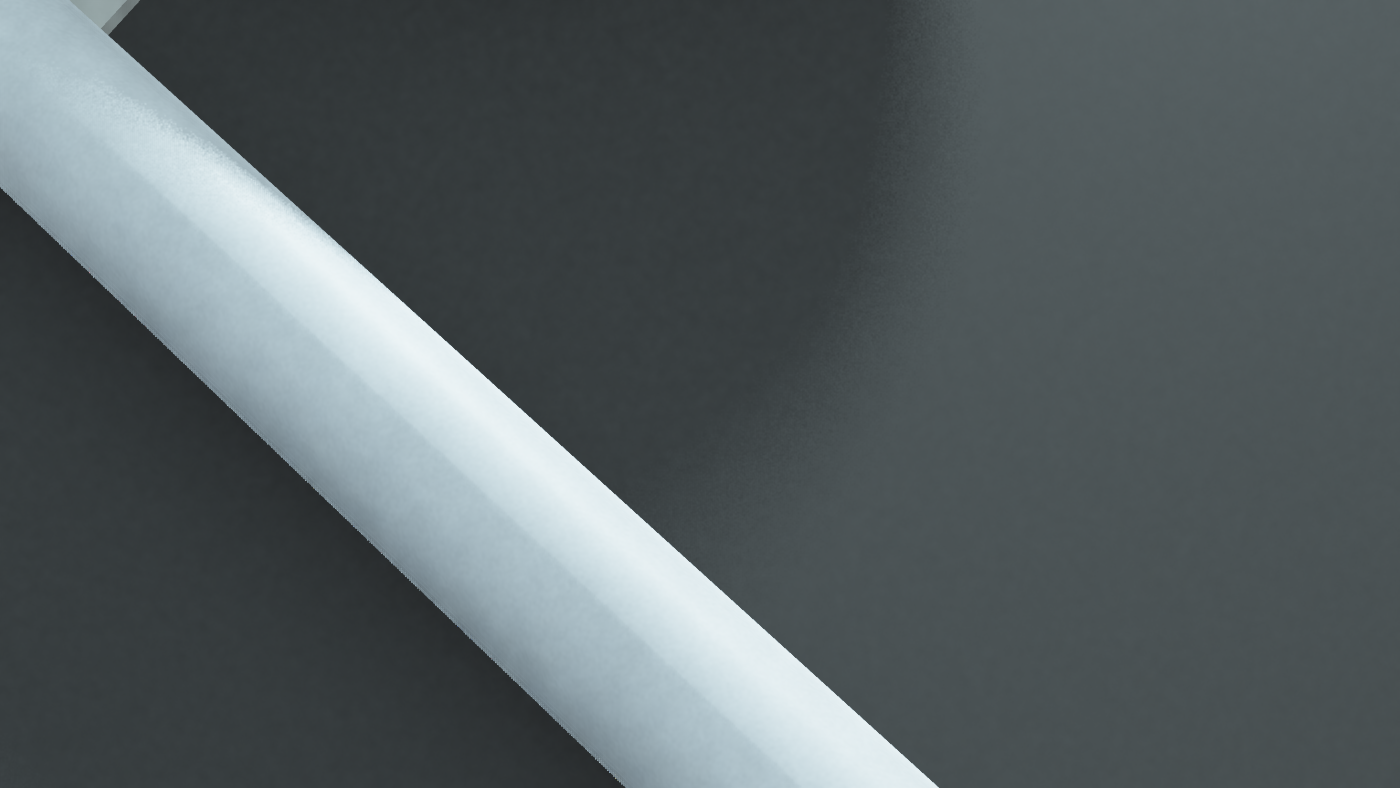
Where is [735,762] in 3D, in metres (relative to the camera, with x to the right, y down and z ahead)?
(0.004, 0.042, 0.407)

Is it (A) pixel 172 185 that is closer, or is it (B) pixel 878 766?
(B) pixel 878 766

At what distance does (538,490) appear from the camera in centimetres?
42.8

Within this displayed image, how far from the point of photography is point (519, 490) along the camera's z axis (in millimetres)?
429

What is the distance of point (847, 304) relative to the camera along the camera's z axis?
48.1 centimetres

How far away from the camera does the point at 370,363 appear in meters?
0.440

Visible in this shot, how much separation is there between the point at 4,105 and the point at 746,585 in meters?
0.117

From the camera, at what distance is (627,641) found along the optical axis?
41.6 cm

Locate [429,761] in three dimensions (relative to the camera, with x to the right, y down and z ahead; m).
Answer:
(-0.033, 0.045, 0.438)

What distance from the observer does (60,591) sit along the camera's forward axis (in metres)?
0.454

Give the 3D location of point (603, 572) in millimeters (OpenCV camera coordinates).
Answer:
(-11, 21, 421)

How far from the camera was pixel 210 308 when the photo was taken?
0.451 metres

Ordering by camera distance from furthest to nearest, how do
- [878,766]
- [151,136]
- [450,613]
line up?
[151,136] → [450,613] → [878,766]

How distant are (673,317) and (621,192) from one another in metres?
0.023

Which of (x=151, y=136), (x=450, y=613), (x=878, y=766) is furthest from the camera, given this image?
(x=151, y=136)

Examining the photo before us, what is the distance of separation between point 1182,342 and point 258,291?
0.406 feet

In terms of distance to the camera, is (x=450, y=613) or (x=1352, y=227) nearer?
(x=450, y=613)

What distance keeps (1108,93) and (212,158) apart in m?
0.129

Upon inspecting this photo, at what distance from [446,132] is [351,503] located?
79 mm

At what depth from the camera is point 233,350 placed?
449 mm

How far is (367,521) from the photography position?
43.9 cm

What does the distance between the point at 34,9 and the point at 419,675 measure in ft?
0.352
